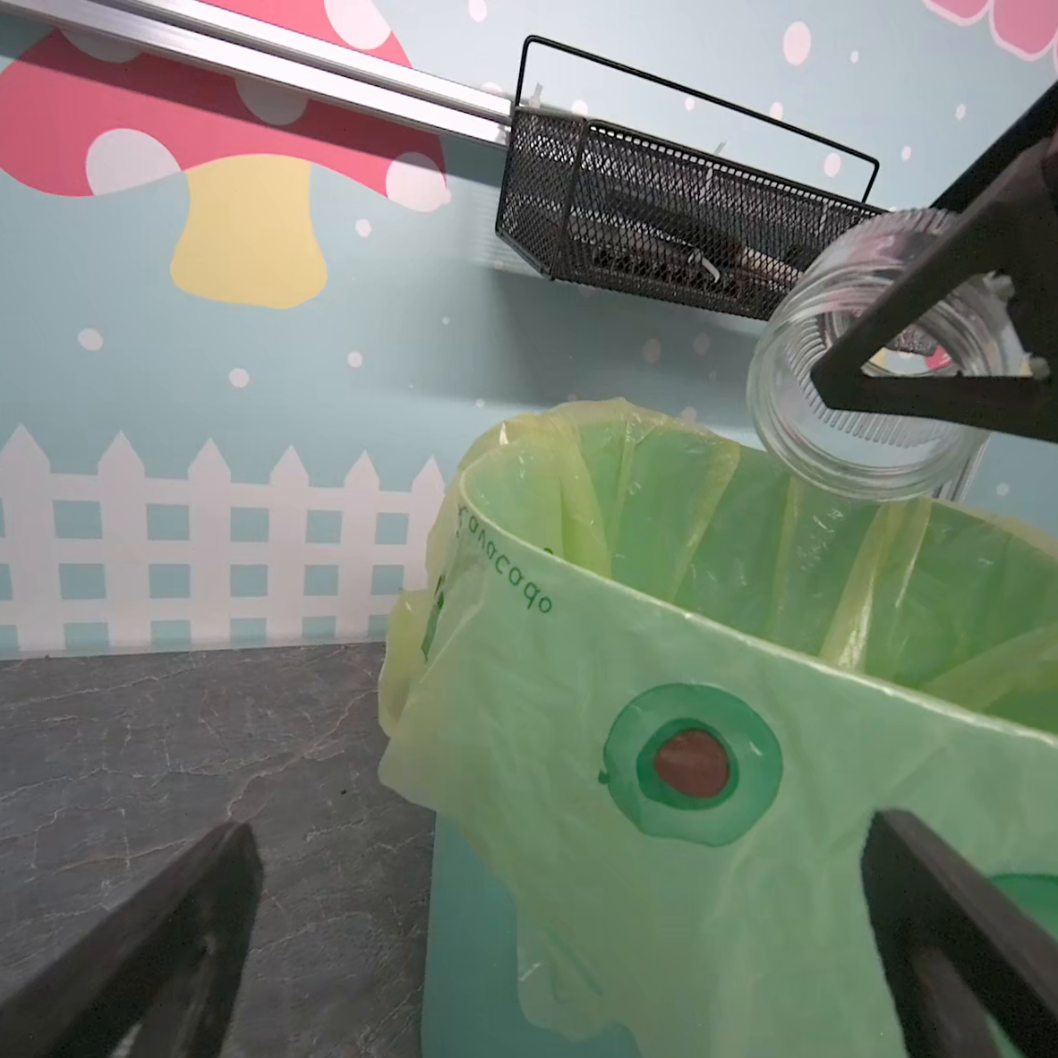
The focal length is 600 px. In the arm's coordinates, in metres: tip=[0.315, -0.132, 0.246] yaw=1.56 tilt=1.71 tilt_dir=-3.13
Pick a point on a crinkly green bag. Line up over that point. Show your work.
Crinkly green bag: pixel (709, 652)
Going straight down, the gripper lands: below the picture
Gap right in the picture ≈ 0.032 m
Gap up in the picture ≈ 0.041 m
Picture right, in the arm's axes = (cos(yaw), sin(yaw)) = (cos(1.56), sin(1.56)) = (0.011, 1.000)
Picture up, in the arm's axes = (-sin(yaw), cos(yaw)) = (-1.000, 0.011)
Move = gap right * picture right + gap up * picture up = 0.032 * (0.011, 1.000) + 0.041 * (-1.000, 0.011) = (-0.041, 0.032) m
New position = tip + move = (0.315, -0.132) + (-0.041, 0.032) = (0.274, -0.100) m
Distance to move = sqrt((-0.041)^2 + 0.032^2) = 0.052 m
Lined up before moving (within 0.02 m)? 0.052 >= 0.02, so no
